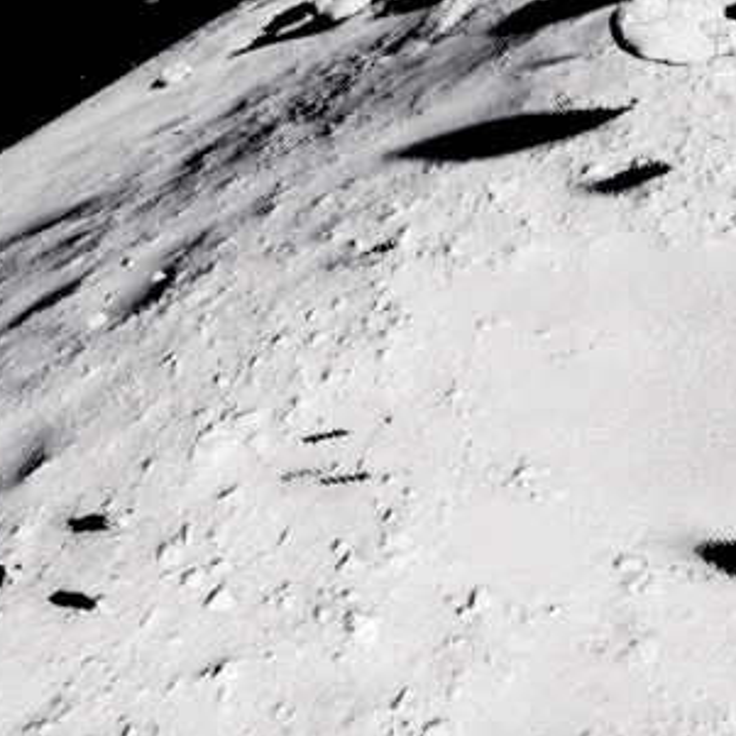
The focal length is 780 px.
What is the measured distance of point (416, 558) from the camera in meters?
2.10

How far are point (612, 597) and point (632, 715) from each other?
288mm

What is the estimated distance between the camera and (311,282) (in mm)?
3339

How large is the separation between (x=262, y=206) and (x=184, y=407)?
208cm

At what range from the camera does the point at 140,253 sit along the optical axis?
4.75 metres

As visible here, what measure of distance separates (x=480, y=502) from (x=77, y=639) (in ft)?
3.81

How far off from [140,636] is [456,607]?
2.75 feet

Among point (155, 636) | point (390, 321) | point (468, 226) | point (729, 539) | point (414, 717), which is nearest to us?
point (414, 717)

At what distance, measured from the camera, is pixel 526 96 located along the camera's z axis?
444 cm

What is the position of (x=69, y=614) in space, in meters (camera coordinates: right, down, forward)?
(-0.85, 0.69, 2.22)

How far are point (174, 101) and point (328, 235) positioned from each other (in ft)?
22.1

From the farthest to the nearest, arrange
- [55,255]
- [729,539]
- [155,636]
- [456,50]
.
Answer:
[456,50] → [55,255] → [155,636] → [729,539]

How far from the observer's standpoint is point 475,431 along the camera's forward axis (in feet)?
7.95

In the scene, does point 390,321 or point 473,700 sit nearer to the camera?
point 473,700

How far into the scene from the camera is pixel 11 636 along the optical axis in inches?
86.7

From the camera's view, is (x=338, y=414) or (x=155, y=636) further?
(x=338, y=414)

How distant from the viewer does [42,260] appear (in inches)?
221

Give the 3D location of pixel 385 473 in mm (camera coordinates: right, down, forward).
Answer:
(43, 306, 2381)

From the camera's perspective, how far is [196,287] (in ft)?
12.6

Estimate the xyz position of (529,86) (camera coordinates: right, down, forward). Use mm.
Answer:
(941, -1673, 4584)

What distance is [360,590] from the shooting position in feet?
6.73

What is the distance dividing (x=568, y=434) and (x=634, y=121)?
1.97 metres
